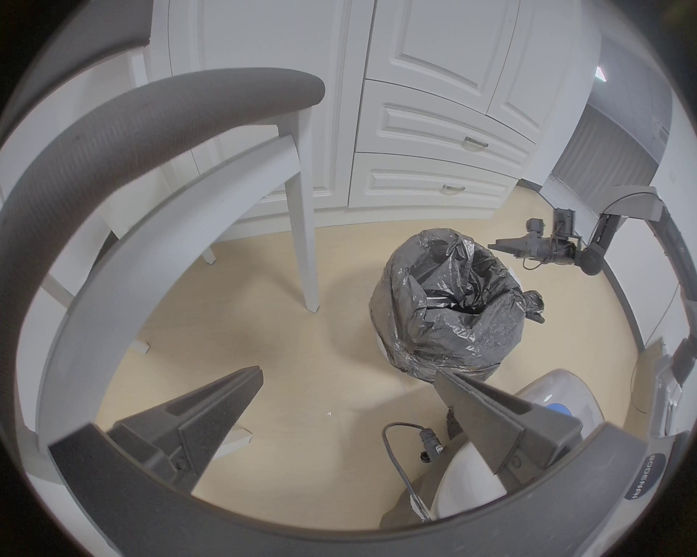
Query: From the spot at pixel (x=478, y=414), how far is the spot at pixel (x=474, y=304), in centimetres? Leave out the unit.
Result: 30.7
Query: depth check: the spot at pixel (x=180, y=305) vs the spot at pixel (x=478, y=414), which is farther
Result: spot at pixel (x=180, y=305)
Query: please estimate depth for the spot at pixel (x=248, y=395)
In centimetres, please. Leave out the unit.
Result: 7.8
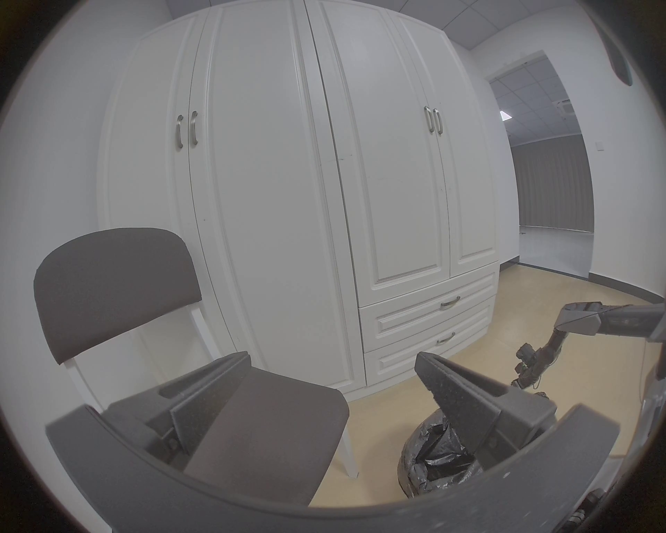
Query: From the spot at pixel (x=216, y=288), how far is the spot at pixel (x=333, y=135), in centimetres? Leave out the unit.
Result: 53.1
Query: depth check: the spot at pixel (x=216, y=288) vs the spot at pixel (x=341, y=303), which is farther
Result: spot at pixel (x=341, y=303)
Query: please estimate depth for the spot at pixel (x=331, y=112)
In centimetres, please. Leave out the unit.
Result: 41.6
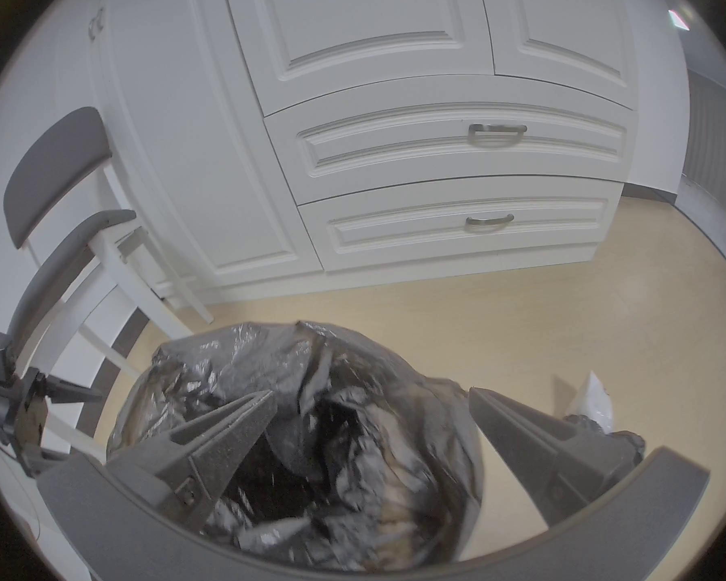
Query: From the spot at pixel (x=214, y=153), how far is the spot at pixel (x=304, y=169), in centimetres? Leave out the unit.
Result: 20.2
Query: depth check: the spot at pixel (x=314, y=219) vs the spot at pixel (x=237, y=319), which is farther
Result: spot at pixel (x=237, y=319)
Query: please estimate depth for the spot at pixel (x=478, y=304)
In centimetres, please. Leave out the unit.
Result: 45.3
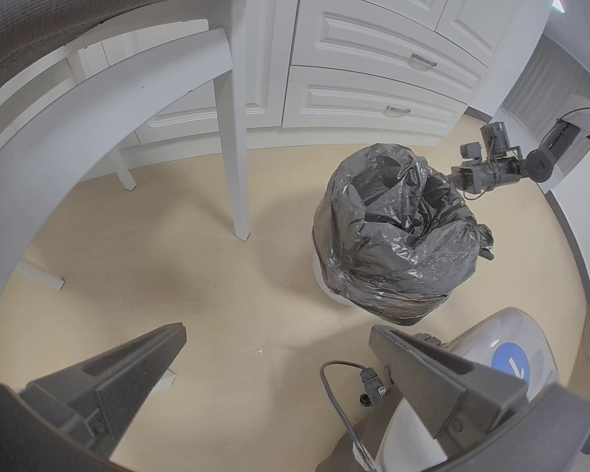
Query: From the spot at pixel (x=235, y=321), how far is the spot at pixel (x=139, y=296), in centimetres? Leave out the unit.
Result: 21.5
Query: depth check: the spot at pixel (x=235, y=321) vs the spot at pixel (x=254, y=105), which is farther
Result: spot at pixel (x=254, y=105)
Query: please estimate depth for the spot at pixel (x=344, y=246)
In centimetres, please. Leave out the unit.
Result: 21.7
